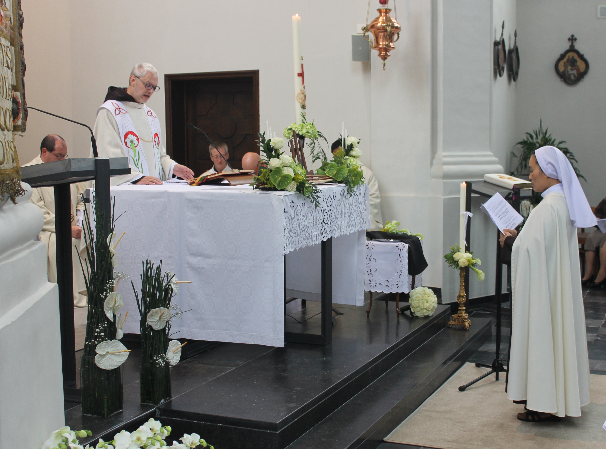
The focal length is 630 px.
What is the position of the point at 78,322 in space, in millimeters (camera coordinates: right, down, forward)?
(-1901, 834, 5355)

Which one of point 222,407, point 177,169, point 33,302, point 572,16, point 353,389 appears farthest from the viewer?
point 572,16

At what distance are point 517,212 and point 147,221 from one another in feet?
8.84

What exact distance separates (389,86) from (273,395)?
14.4 ft

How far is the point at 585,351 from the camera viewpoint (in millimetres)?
3943

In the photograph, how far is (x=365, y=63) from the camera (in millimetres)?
7184

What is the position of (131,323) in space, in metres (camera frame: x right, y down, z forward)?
(-1.04, 0.60, 3.82)

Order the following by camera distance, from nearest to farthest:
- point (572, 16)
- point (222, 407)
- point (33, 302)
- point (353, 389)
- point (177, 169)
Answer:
point (33, 302)
point (222, 407)
point (353, 389)
point (177, 169)
point (572, 16)

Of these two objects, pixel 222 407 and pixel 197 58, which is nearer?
pixel 222 407

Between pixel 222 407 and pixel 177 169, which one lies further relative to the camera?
pixel 177 169

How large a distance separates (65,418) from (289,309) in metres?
2.75

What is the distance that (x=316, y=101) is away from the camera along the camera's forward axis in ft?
24.4

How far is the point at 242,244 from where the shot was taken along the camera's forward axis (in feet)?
11.6

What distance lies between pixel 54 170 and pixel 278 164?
1321 mm

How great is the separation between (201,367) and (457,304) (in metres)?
3.74

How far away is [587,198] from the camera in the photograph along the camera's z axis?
33.2 feet

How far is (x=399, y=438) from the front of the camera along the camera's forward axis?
372 cm

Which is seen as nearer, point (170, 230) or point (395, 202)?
point (170, 230)

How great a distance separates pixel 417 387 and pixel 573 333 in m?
1.05

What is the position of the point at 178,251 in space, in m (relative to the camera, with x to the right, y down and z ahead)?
(-0.72, 0.16, 3.64)

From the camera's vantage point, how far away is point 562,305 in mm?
3826

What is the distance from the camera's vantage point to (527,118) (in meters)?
10.3

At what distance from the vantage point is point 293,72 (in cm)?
758
